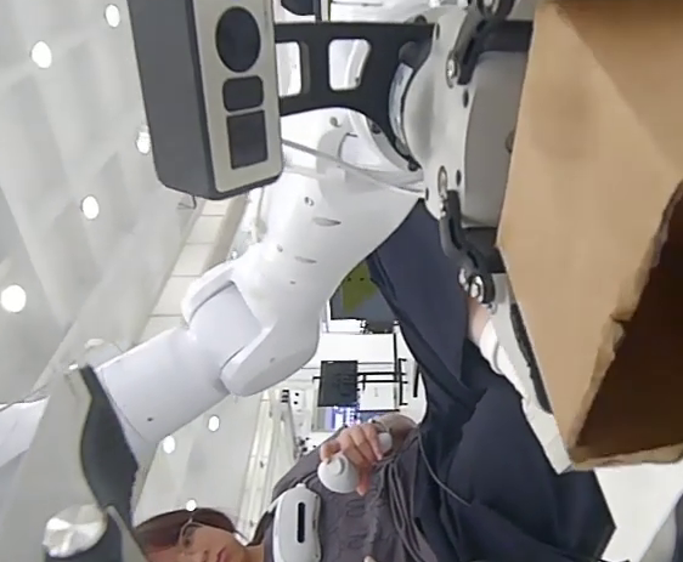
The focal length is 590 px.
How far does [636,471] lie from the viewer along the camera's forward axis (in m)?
0.264

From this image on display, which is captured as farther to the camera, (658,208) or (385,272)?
(385,272)

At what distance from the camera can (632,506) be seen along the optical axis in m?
0.267

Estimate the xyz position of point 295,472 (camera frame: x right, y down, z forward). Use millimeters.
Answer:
(-93, 364, 1091)

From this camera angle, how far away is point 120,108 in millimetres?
7339

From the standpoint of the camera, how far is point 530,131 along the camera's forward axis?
5.39 inches

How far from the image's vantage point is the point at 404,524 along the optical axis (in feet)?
2.841

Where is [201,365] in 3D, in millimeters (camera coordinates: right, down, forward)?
(-131, 78, 547)

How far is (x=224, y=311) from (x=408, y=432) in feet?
1.820

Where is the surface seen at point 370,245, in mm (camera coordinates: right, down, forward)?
(18, -24, 403)

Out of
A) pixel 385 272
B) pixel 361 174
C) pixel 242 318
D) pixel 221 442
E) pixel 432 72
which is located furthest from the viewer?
pixel 221 442

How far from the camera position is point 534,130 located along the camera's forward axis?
13.4 cm

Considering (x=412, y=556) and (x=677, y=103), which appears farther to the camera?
(x=412, y=556)

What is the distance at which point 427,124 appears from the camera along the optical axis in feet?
0.715

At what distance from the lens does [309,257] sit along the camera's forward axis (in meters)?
0.414

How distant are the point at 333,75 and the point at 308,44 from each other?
24 mm

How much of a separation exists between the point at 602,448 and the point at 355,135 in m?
0.245

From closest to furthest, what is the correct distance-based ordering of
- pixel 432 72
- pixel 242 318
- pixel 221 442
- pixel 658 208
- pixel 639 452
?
1. pixel 658 208
2. pixel 639 452
3. pixel 432 72
4. pixel 242 318
5. pixel 221 442

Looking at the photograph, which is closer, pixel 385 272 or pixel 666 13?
pixel 666 13

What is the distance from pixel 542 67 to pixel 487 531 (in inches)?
27.76

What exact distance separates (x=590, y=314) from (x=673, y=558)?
0.051m

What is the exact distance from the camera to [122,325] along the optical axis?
22.697 ft

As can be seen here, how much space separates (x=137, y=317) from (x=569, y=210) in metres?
7.381
